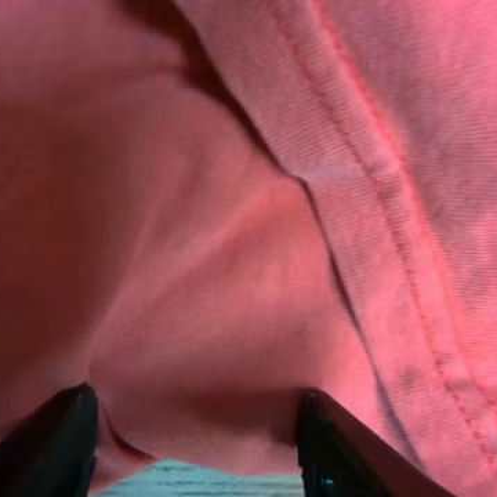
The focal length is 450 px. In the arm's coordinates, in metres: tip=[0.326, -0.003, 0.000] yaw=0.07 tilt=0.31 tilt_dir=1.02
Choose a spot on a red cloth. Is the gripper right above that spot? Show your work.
Red cloth: at (278, 195)
Spot straight below the gripper: (195, 401)
Error right in the image ≈ 0.018 m
Error up in the image ≈ 0.044 m
Image right, in the arm's axes = (cos(yaw), sin(yaw)) = (cos(0.07), sin(0.07)) = (0.998, 0.070)
Image up, in the arm's axes = (-sin(yaw), cos(yaw)) = (-0.070, 0.998)
Move = error right × image right + error up × image up = 0.018 × (0.998, 0.070) + 0.044 × (-0.070, 0.998) = (0.015, 0.045) m
Goal = tip + move = (0.326, -0.003) + (0.015, 0.045) = (0.341, 0.042) m
Distance to move = √(0.015² + 0.045²) = 0.047 m
Lined up (within 0.02 m)? 0.047 ≥ 0.02, so no
